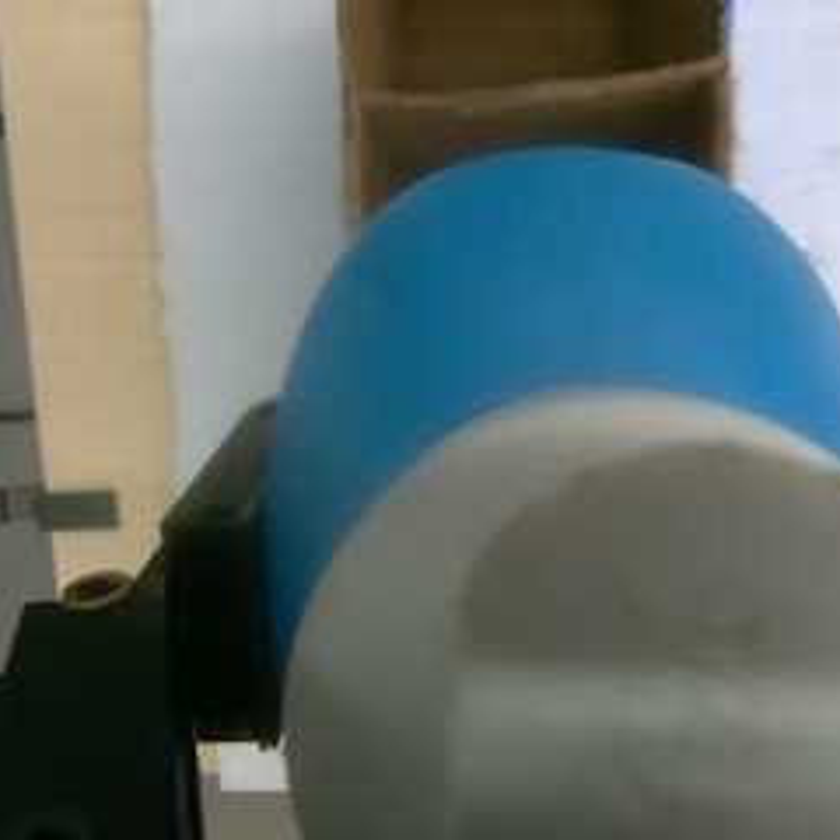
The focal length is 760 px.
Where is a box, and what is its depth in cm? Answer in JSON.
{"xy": [526, 64], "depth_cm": 34.4}
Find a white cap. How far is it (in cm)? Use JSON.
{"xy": [635, 642], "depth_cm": 6.0}
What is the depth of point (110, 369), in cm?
37.8
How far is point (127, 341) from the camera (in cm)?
37.6
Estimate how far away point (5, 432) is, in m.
0.95
